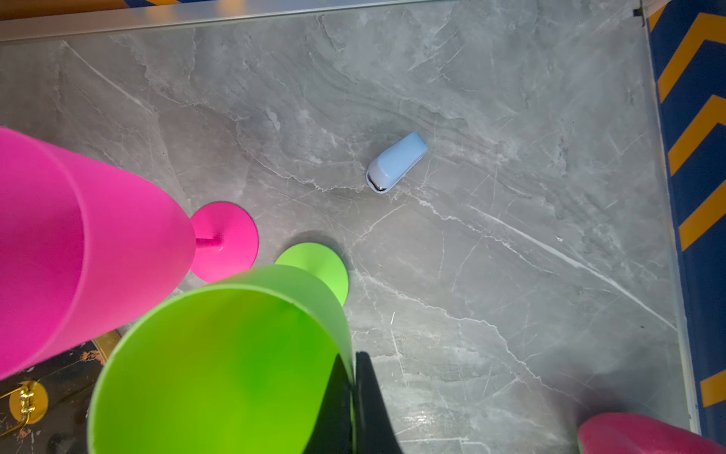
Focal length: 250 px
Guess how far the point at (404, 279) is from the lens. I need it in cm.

25.1 centimetres

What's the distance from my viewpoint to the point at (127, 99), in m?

0.259 metres

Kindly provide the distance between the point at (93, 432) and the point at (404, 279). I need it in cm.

21.8 centimetres

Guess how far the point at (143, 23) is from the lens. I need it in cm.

26.6 centimetres

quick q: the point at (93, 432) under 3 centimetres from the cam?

No

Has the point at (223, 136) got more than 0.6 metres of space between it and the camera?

No

